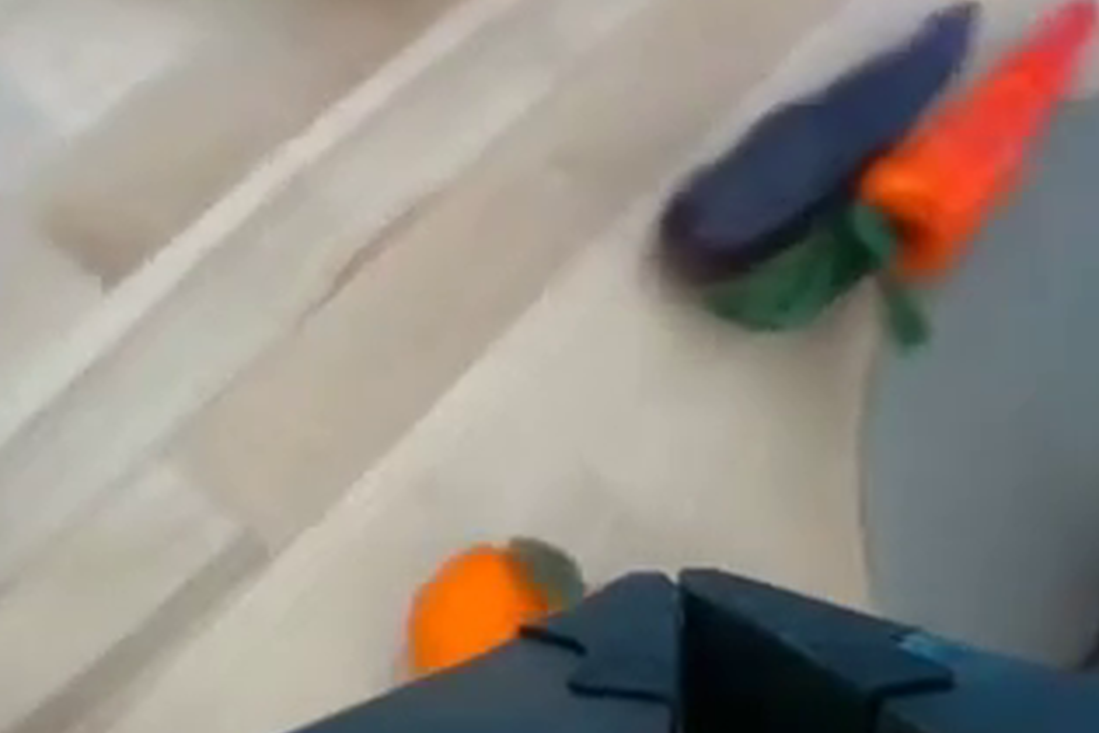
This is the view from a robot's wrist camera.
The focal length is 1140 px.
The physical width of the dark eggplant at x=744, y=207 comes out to 3.2 centimetres.
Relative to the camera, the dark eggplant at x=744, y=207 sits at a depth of 35.0 centimetres.
